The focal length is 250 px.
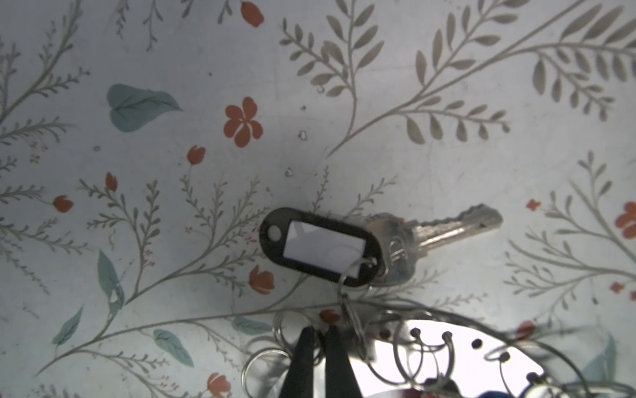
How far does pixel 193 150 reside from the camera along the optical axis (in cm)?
10.2

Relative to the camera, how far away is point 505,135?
3.40 inches

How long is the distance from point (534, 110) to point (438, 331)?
0.08 m

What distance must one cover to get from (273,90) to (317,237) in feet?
0.18

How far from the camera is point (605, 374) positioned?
92mm

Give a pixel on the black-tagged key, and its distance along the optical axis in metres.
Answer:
(322,244), 0.100 metres

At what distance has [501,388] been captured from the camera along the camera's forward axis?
98 millimetres

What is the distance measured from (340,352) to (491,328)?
62 millimetres

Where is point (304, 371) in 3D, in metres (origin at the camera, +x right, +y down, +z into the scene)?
(-0.004, 0.046, 0.071)

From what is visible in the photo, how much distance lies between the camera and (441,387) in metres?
0.10

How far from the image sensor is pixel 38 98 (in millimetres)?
108

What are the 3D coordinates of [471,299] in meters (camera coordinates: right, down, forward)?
(0.059, 0.036, 0.095)

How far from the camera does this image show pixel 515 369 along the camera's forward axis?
0.10m

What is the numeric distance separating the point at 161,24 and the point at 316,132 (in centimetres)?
7.3

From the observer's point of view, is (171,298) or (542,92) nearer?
(542,92)

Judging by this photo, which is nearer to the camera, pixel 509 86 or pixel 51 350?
pixel 509 86

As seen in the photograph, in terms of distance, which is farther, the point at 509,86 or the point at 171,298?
the point at 171,298

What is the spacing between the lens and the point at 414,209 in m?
0.09
